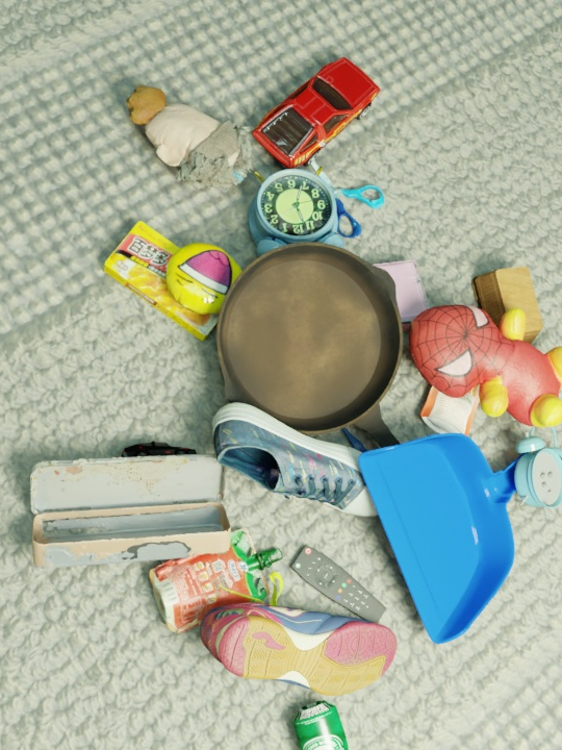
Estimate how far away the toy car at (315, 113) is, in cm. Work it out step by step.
Edges: (269, 153), (362, 70)
Actual span: about 16.6 cm
Apparent span = sqrt((362 - 269)^2 + (153 - 70)^2) = 125 px
Focal length: about 950 px
Distance = focal length * actual span / apparent span = 950 * 16.6 / 125 = 126.2 cm
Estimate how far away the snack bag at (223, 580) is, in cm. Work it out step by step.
Edges: (153, 595), (281, 556)
Actual span: about 15.4 cm
Apparent span = sqrt((281 - 153)^2 + (595 - 556)^2) = 134 px
Distance = focal length * actual span / apparent span = 950 * 15.4 / 134 = 109.2 cm
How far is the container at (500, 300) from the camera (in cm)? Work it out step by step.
Edges: (510, 267), (529, 342)
Actual span: about 10.3 cm
Apparent span = sqrt((529 - 510)^2 + (342 - 267)^2) = 77 px
Distance = focal length * actual span / apparent span = 950 * 10.3 / 77 = 127.1 cm
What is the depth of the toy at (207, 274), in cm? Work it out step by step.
Edges: (215, 245), (184, 307)
Actual span: about 8.3 cm
Apparent span = sqrt((215 - 184)^2 + (307 - 245)^2) = 69 px
Distance = focal length * actual span / apparent span = 950 * 8.3 / 69 = 114.3 cm
